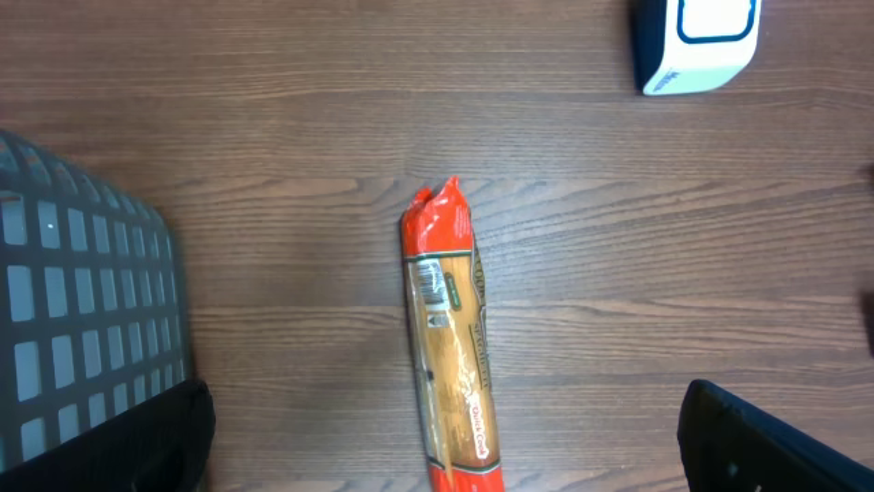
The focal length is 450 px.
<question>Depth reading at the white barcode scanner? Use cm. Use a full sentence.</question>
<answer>From the lens, the white barcode scanner is about 39.5 centimetres away.</answer>
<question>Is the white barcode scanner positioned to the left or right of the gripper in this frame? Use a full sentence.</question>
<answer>In this image, the white barcode scanner sits on the gripper's right.</answer>
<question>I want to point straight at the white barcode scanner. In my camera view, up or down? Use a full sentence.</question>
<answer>For the jaws to point directly at the white barcode scanner, the camera frame direction is up.</answer>
